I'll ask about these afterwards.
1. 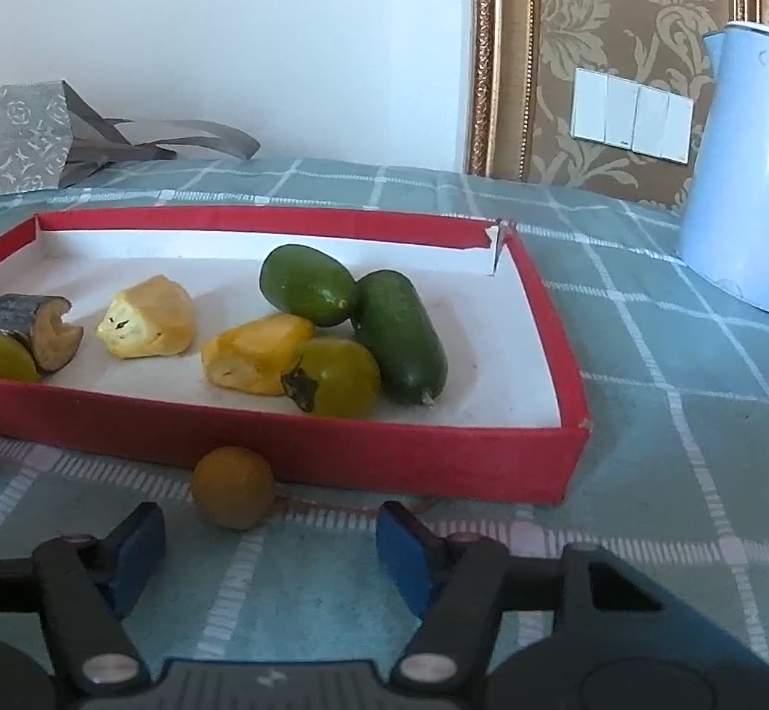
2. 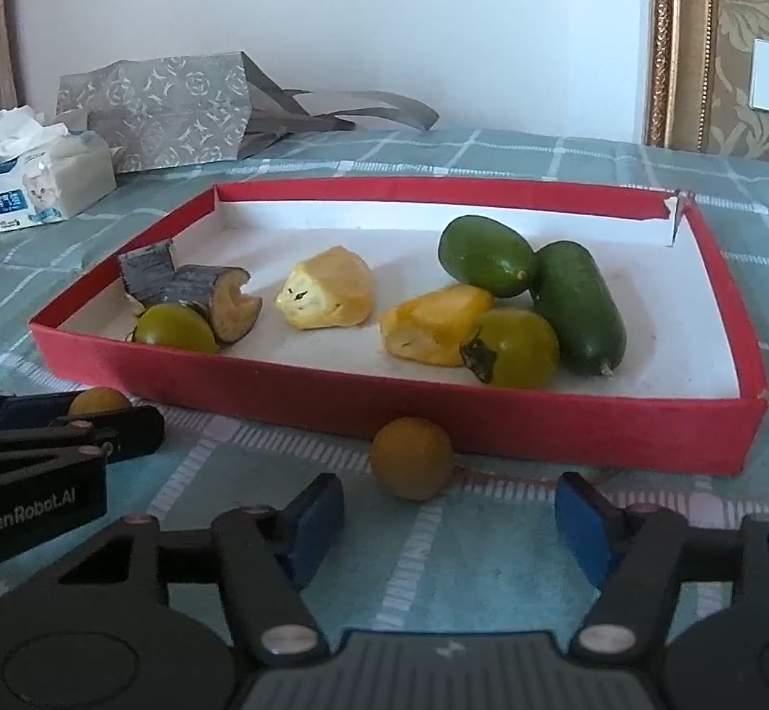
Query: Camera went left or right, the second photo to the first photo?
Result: right
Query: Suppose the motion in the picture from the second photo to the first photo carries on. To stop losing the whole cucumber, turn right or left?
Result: left
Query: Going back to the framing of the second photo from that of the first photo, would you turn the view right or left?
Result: left
